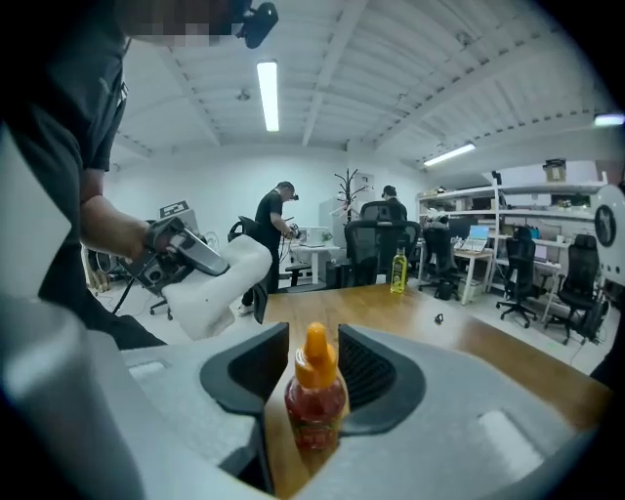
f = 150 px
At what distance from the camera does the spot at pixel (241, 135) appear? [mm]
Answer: Approx. 2392 mm
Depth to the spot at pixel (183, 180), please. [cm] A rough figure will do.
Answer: Approx. 231 cm
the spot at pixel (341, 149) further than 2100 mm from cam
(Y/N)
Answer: Y
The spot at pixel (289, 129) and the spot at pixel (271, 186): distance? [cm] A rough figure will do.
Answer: Approx. 119 cm
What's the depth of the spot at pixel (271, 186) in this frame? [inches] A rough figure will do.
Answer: Approx. 106 in
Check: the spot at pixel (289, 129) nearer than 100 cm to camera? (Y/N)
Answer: N
